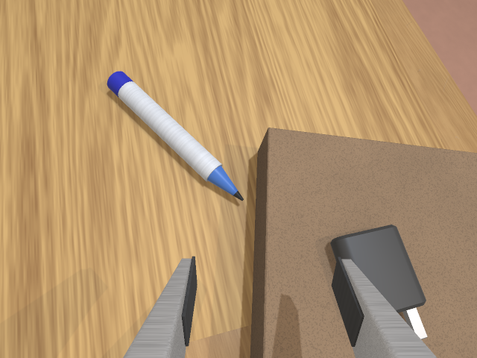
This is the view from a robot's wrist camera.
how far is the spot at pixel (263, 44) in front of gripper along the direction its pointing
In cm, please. The axial distance from the jaws to the spot at pixel (263, 44) is 22.0 cm.
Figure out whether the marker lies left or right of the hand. To grasp the marker, the jaws have to slide left.
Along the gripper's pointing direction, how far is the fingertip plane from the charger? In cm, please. The charger lies ahead of the gripper tips, along the gripper axis, by 2.7 cm.
